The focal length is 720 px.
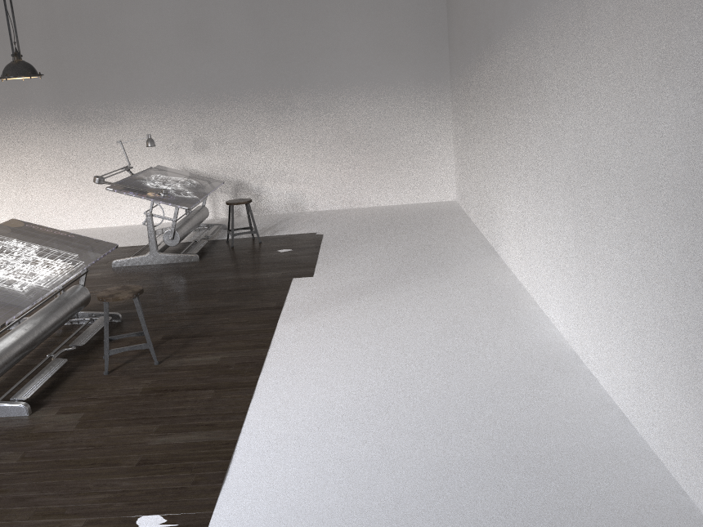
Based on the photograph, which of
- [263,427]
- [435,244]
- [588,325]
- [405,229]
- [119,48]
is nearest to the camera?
[263,427]

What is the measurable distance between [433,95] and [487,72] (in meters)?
3.06

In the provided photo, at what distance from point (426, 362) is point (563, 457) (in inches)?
53.6

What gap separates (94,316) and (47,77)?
18.0 feet

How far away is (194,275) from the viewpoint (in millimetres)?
7334

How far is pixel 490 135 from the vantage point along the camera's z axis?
23.3ft

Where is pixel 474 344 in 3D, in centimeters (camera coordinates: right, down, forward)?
(83, 54, 494)

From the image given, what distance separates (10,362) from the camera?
454cm

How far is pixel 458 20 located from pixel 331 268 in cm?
365

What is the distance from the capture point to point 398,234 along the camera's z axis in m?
8.51

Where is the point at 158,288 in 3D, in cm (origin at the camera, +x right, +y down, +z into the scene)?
(-186, 24, 697)

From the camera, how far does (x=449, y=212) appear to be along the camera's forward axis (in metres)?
9.58

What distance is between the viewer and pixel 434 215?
944cm

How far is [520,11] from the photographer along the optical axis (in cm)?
542

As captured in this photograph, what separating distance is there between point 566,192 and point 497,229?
2.60m

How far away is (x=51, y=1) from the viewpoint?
32.0 feet

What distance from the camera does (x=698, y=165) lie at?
2.73 m

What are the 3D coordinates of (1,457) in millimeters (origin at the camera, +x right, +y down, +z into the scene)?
(-1867, 1036, 3854)

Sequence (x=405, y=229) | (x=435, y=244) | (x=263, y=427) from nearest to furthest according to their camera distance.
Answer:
1. (x=263, y=427)
2. (x=435, y=244)
3. (x=405, y=229)

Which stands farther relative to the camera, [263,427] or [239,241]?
[239,241]

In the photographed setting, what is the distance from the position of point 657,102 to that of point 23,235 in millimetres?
4673

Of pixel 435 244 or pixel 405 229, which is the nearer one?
pixel 435 244

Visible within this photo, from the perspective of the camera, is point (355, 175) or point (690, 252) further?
point (355, 175)
